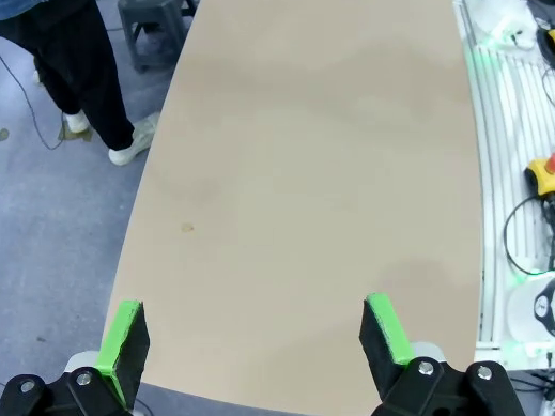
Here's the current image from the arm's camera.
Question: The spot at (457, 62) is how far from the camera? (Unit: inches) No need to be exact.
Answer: ~29 inches

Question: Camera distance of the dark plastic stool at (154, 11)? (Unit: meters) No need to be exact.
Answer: ~1.42 meters

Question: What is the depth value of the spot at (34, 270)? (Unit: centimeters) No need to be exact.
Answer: ~147 centimeters

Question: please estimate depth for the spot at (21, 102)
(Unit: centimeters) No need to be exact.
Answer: ~175 centimeters

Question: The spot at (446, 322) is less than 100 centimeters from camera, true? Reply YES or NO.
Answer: YES

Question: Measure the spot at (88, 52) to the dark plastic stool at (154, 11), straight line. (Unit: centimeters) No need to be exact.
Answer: ~52 centimeters

